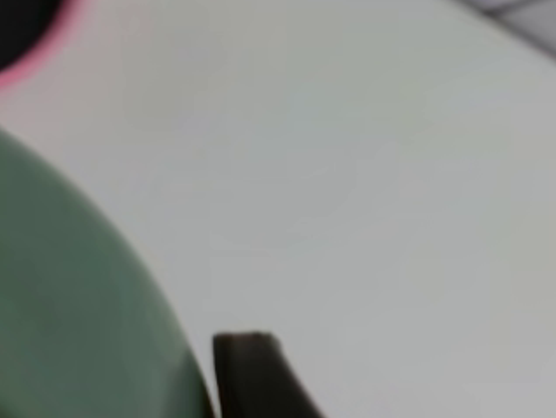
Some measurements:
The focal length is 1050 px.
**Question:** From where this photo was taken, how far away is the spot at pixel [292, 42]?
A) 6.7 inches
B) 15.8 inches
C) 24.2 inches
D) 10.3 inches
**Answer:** B

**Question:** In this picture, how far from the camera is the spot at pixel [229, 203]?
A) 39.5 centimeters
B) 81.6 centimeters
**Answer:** A

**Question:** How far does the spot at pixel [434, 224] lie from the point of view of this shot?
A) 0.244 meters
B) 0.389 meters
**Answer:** B

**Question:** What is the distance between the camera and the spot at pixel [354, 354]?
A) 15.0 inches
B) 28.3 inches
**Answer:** A

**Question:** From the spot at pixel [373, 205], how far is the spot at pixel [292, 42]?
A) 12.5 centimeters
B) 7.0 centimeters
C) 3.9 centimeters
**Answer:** B

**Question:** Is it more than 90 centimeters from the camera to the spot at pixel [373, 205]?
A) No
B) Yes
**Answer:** A

